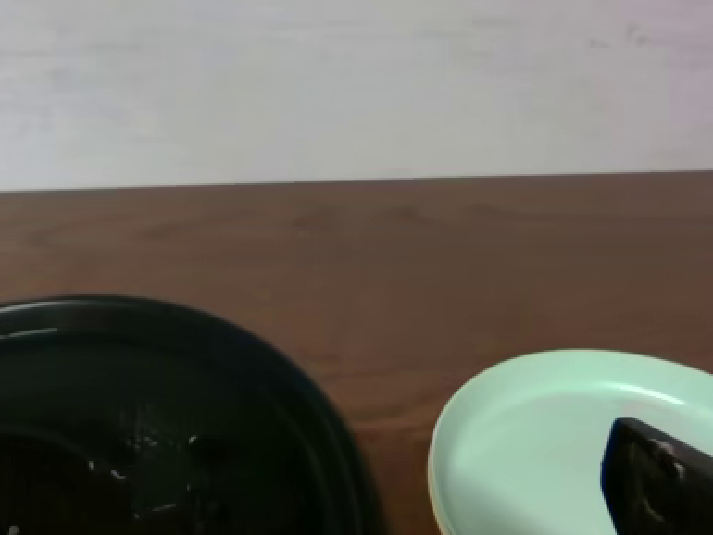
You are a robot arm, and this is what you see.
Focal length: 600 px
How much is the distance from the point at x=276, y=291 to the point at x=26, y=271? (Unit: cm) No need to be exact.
About 20 cm
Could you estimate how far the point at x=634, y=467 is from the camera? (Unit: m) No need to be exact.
About 0.09 m
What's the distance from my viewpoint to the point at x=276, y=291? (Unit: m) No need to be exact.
About 0.44 m
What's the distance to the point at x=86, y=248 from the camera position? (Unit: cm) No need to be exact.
About 49 cm
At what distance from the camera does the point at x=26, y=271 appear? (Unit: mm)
About 453 mm
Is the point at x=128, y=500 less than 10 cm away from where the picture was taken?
No
